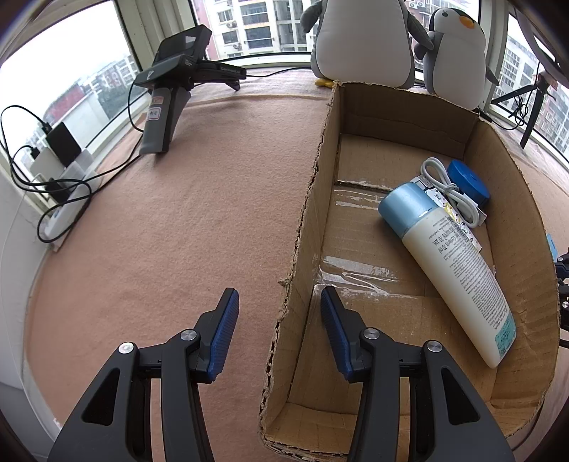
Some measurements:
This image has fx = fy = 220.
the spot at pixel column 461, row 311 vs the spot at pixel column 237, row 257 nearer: the spot at pixel column 461, row 311
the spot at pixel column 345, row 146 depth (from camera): 186 mm
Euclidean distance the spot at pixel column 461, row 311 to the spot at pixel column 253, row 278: 136 mm
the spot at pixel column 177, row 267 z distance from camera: 150 mm
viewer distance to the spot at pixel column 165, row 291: 141 mm
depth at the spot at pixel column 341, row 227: 145 mm
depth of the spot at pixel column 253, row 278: 139 mm
